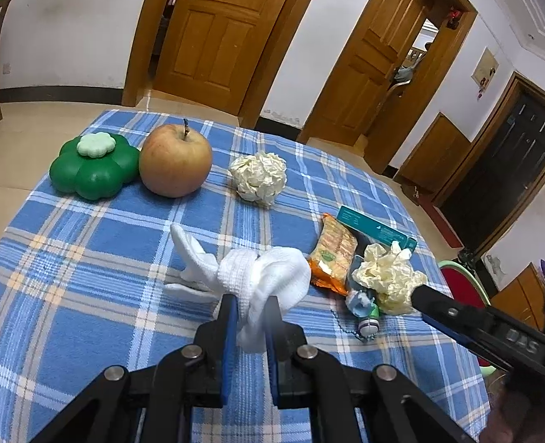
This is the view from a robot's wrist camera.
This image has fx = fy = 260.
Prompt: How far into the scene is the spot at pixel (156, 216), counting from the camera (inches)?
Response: 8.0 inches

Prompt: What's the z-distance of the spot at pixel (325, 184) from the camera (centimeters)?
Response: 36.6 centimeters

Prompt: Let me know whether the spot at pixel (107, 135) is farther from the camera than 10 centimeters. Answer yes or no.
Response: yes

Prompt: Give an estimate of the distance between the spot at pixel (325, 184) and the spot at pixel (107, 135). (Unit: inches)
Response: 11.3 inches

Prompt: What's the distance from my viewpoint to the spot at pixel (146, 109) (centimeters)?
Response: 149.6 centimeters

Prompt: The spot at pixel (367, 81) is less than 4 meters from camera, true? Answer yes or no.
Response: yes

